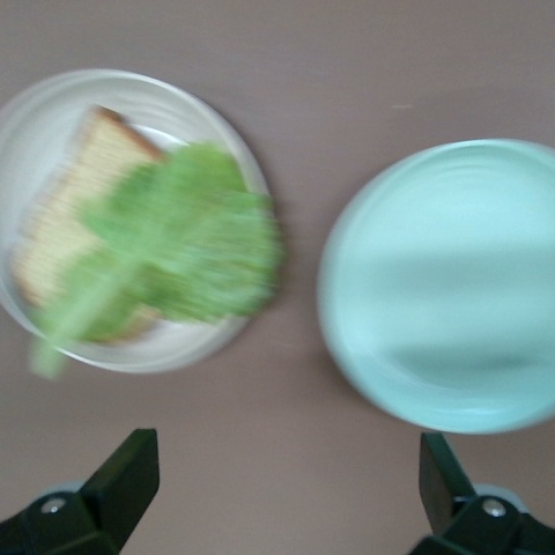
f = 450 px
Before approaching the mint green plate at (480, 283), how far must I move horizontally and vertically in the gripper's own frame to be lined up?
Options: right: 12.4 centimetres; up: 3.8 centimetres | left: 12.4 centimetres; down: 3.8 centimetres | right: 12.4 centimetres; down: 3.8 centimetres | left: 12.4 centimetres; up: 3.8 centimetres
right: 12.4 centimetres; up: 3.8 centimetres

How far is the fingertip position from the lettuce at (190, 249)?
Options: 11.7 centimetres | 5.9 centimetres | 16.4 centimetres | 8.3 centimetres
16.4 centimetres

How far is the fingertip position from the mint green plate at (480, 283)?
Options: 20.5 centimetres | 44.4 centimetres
20.5 centimetres

